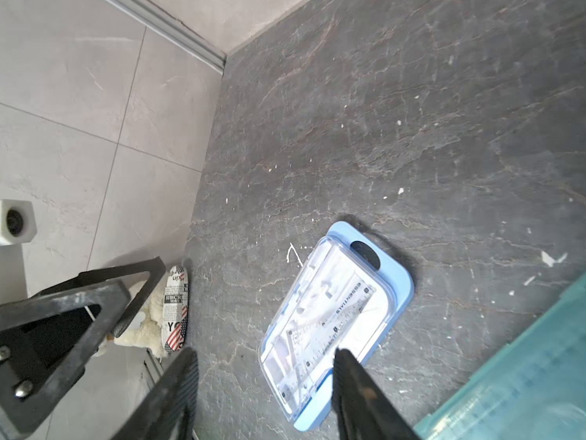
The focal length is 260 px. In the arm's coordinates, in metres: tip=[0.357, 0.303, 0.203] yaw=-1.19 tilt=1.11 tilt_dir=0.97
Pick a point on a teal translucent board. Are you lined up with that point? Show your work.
Teal translucent board: at (569, 386)
Spot straight below the gripper: (446, 339)
Offset right in the image: about 0.061 m
Offset up in the image: about -0.021 m
Image right, in the arm's axes = (cos(yaw), sin(yaw)) = (cos(-1.19), sin(-1.19)) = (0.372, -0.928)
Image up, in the arm's axes = (-sin(yaw), cos(yaw)) = (0.928, 0.372)
Move = offset right * image right + offset up * image up = 0.061 * (0.372, -0.928) + (-0.021) * (0.928, 0.372) = (0.003, -0.064) m
Target = tip + move = (0.357, 0.303) + (0.003, -0.064) = (0.360, 0.239) m
Distance to move = sqrt(0.003^2 + (-0.064)^2) = 0.064 m
Lined up (within 0.02 m)? 0.064 >= 0.02, so no
